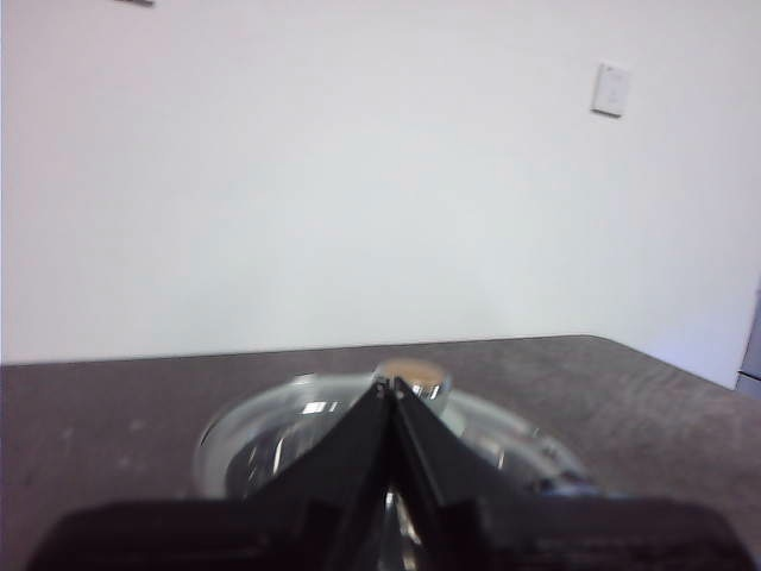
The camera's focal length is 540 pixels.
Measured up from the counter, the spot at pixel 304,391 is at 143 mm.
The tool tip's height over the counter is 260 mm.
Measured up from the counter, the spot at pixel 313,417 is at 128 mm.
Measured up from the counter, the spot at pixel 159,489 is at 0 mm.
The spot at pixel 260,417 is 135 mm above the counter.
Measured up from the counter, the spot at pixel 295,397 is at 141 mm.
